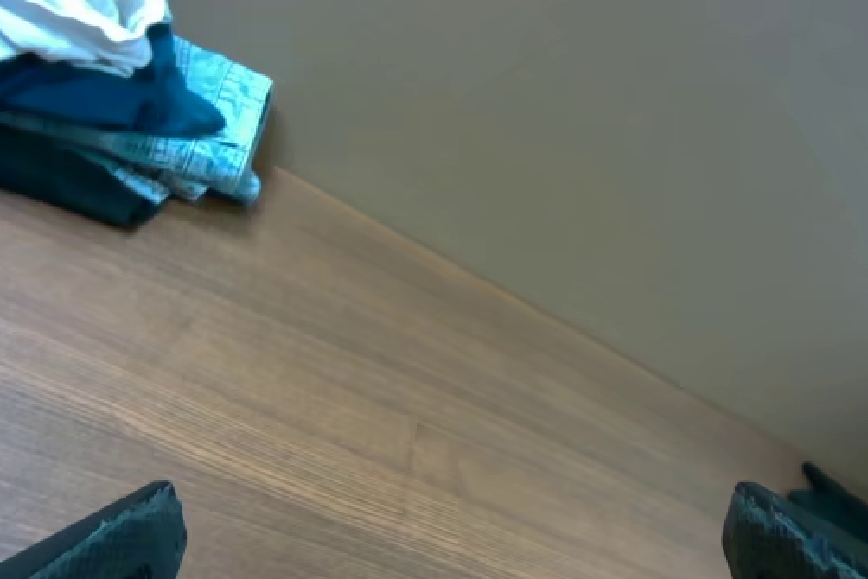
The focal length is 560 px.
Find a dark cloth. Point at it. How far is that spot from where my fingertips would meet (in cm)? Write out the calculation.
Where the fingertips would meet: at (454, 511), depth ~ 9.5 cm
Dark cloth: at (6, 158), depth ~ 34.1 cm
Forward = object depth - fingertip depth = 34.1 - 9.5 = 24.6 cm
Right of the fingertips ~ -27.8 cm
Down from the fingertips ~ -12.9 cm
Total distance = sqrt(forward**2 + right**2 + down**2) = sqrt(24.6**2 + (-27.8)**2 + (-12.9)**2) = 39.3 cm
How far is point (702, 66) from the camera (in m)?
0.512
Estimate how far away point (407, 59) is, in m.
0.523
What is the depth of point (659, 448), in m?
0.567
